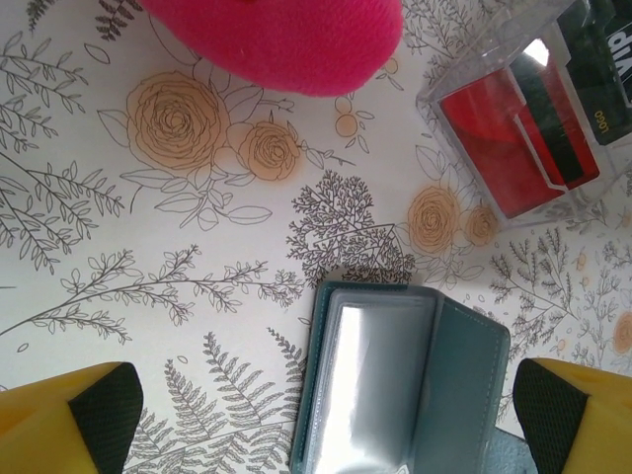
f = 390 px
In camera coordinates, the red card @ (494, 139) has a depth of 21.1 cm.
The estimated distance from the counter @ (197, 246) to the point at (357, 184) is 8.6 cm.
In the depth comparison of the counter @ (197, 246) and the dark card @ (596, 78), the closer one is the counter.
